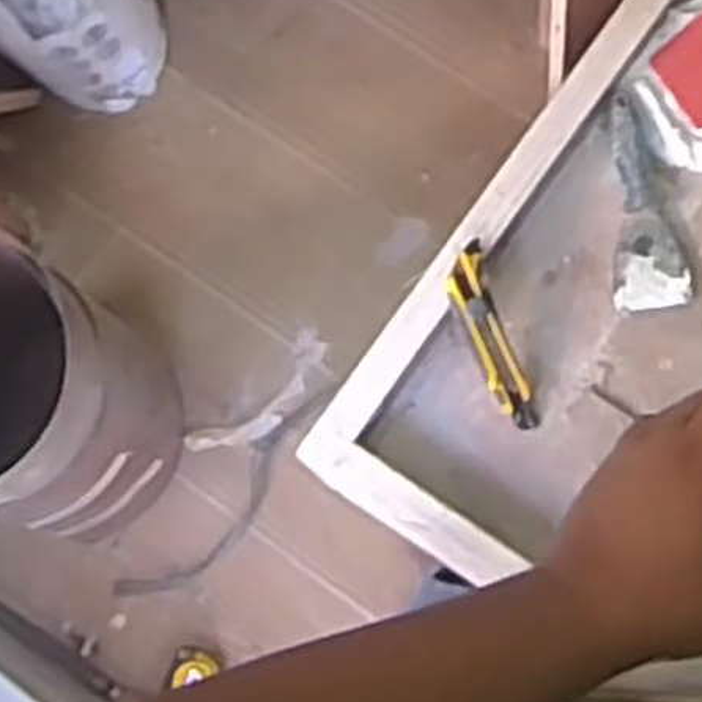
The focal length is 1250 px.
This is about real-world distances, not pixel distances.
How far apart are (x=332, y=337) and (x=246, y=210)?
202 mm

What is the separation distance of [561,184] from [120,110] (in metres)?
0.71

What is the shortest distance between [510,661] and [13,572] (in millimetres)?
1188

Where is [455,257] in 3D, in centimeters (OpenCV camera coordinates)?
(9.3, -8.3, 110.3)

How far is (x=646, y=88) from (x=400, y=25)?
537 mm

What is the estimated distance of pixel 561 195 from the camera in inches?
45.60

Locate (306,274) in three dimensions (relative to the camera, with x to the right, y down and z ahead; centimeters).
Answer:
(-5.3, -9.4, 155.3)

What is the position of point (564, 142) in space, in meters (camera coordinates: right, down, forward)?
(0.199, -0.195, 1.154)

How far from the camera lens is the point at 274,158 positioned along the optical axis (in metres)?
1.60

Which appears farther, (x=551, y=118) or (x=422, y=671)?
(x=551, y=118)

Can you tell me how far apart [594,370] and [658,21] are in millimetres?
342

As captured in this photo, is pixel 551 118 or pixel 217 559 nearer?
pixel 551 118

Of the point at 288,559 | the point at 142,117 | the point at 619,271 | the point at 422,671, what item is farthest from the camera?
the point at 142,117

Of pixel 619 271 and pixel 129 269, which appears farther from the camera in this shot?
pixel 129 269

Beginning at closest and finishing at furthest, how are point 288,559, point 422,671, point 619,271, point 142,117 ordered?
point 422,671 → point 619,271 → point 288,559 → point 142,117

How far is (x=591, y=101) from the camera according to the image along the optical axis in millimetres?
1157

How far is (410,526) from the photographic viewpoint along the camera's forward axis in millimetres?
1082

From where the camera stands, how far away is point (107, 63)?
1565mm

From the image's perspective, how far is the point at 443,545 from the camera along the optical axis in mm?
1076

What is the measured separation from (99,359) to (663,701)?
2.861ft

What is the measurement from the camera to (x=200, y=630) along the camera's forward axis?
1487 millimetres

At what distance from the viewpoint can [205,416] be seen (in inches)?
60.61

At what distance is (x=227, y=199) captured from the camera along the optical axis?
1597 mm
